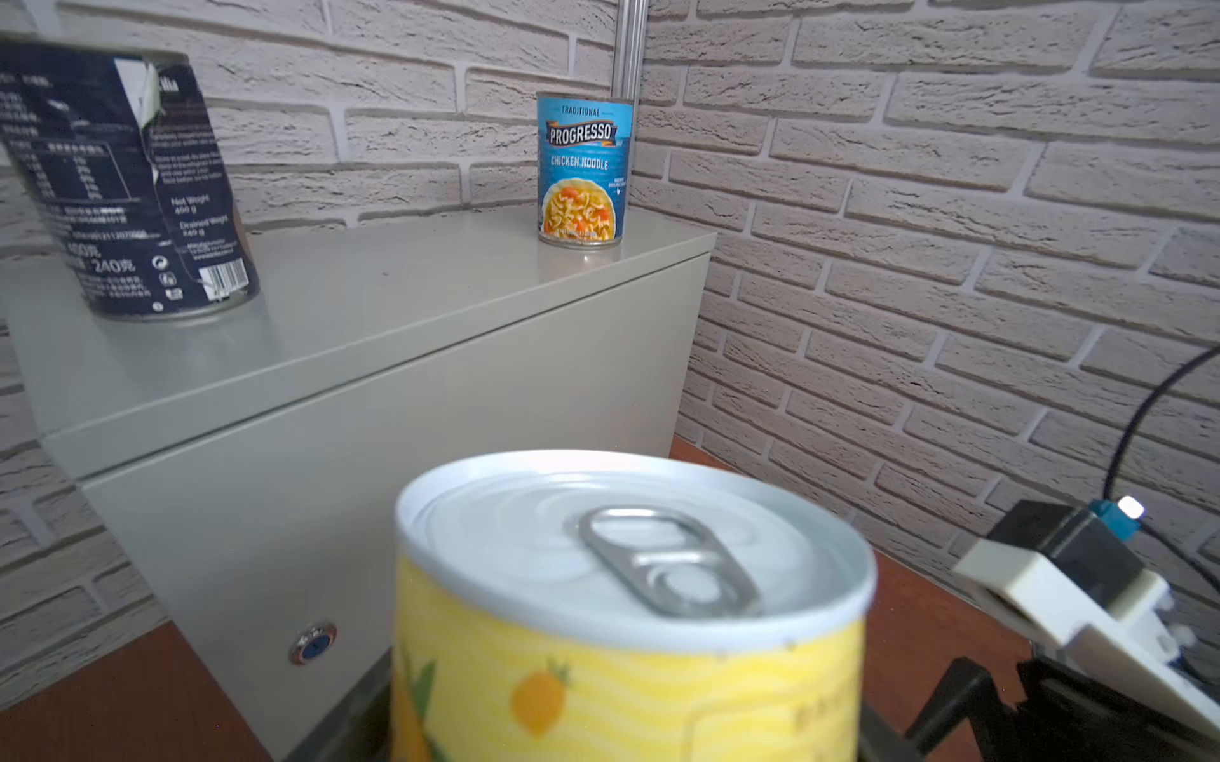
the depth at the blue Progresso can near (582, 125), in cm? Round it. ~35 centimeters
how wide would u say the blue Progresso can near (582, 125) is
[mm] ~80 millimeters
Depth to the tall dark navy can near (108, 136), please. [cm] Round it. ~18 centimeters
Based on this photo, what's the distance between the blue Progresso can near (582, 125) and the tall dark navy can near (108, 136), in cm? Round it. ~28 centimeters
